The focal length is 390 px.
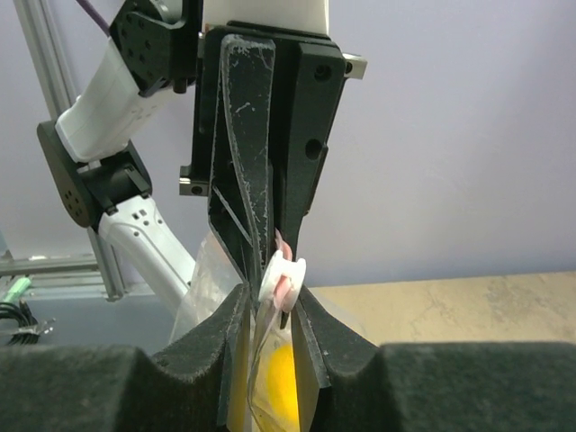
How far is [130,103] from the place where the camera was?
1.110 feet

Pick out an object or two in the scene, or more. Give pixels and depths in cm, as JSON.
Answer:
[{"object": "white round slider", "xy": [283, 281], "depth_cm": 11.5}]

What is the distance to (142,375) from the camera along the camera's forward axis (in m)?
0.038

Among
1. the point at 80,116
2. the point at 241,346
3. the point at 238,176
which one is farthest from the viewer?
the point at 80,116

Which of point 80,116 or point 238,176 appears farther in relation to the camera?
point 80,116

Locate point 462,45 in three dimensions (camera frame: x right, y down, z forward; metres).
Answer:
(0.261, -0.256, 0.593)

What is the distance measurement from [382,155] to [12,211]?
745 mm

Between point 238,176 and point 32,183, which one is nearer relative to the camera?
point 238,176

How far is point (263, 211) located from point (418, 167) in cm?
56.7

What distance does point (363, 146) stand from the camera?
659 millimetres

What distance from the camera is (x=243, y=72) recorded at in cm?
16.1

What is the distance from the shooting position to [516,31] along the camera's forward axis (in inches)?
23.13

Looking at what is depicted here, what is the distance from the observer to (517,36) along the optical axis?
0.590 metres

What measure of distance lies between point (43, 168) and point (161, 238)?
17.66 inches

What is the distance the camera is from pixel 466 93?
626 millimetres

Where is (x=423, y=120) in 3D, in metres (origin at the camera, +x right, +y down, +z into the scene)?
(0.219, -0.156, 0.642)

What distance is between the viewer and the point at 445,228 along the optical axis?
0.734 meters

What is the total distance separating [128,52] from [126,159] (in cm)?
19.4
